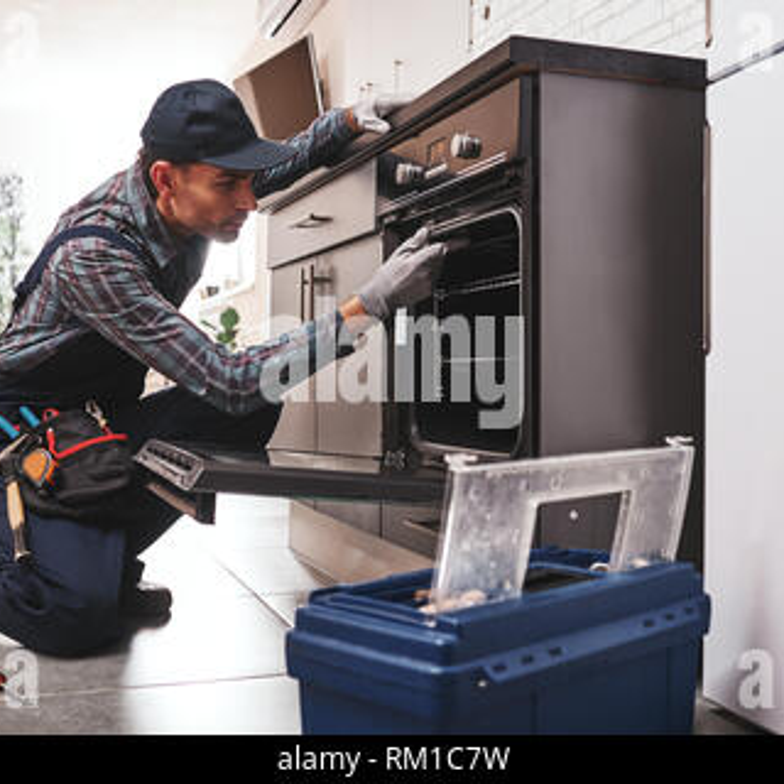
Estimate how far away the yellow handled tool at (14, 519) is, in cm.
165.5
